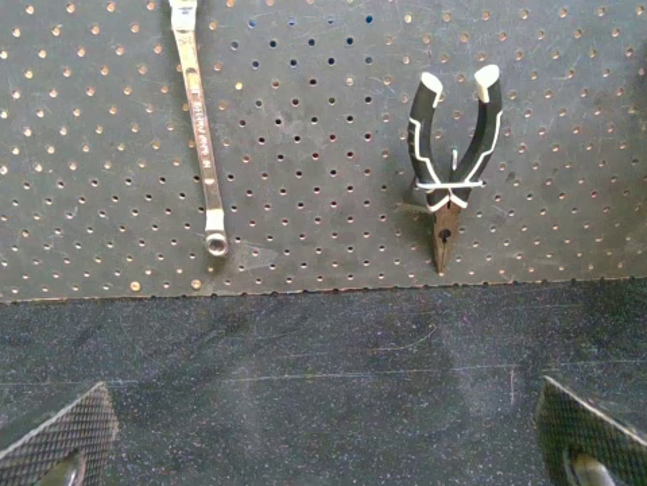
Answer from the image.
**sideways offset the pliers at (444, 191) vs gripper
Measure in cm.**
About 7.8 centimeters to the right.

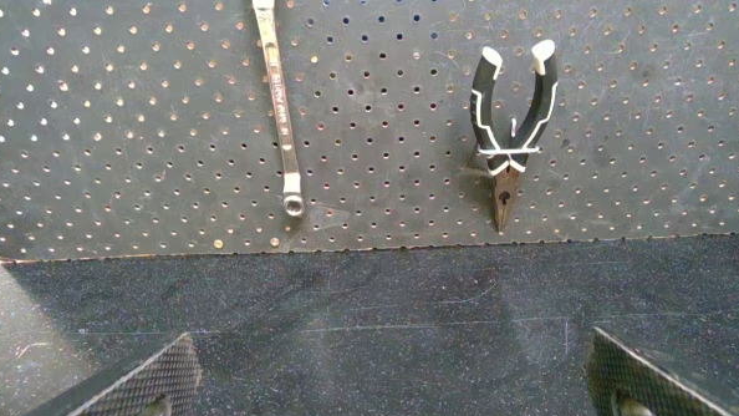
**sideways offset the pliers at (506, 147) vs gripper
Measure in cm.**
About 8.1 centimeters to the right.

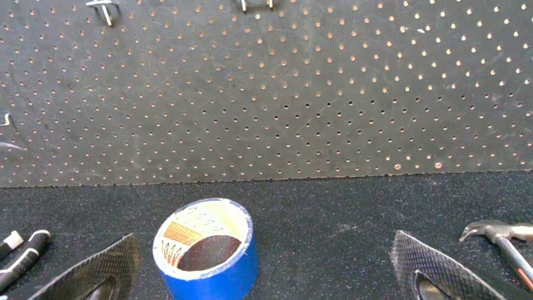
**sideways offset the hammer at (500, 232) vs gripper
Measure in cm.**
About 22.4 centimeters to the right.

